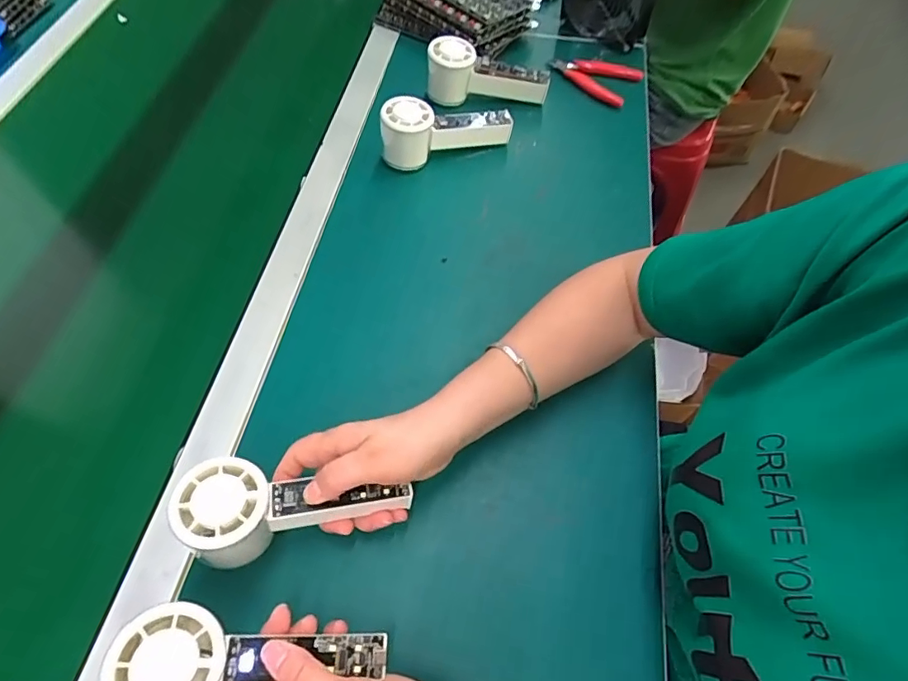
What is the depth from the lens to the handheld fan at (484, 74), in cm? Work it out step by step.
Edge pixels: (428, 72), (549, 73)
Actual size parallel to the image plane ≈ 15.2 cm
Apparent size = sqrt((549 - 428)^2 + (73 - 72)^2) = 121 px
Focal length ≈ 510 px
Distance from the camera = focal length * actual size / apparent size = 510 * 15.2 / 121 = 64.1 cm
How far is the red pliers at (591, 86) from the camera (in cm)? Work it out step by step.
Edge pixels: (557, 59), (634, 82)
Actual size parallel to the image plane ≈ 10.6 cm
Apparent size = sqrt((634 - 557)^2 + (82 - 59)^2) = 80 px
Distance from the camera = focal length * actual size / apparent size = 510 * 10.6 / 80 = 67.6 cm
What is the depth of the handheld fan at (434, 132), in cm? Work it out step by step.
Edge pixels: (380, 130), (512, 130)
Actual size parallel to the image plane ≈ 15.1 cm
Apparent size = 512 - 380 = 132 px
Distance from the camera = focal length * actual size / apparent size = 510 * 15.1 / 132 = 58.3 cm
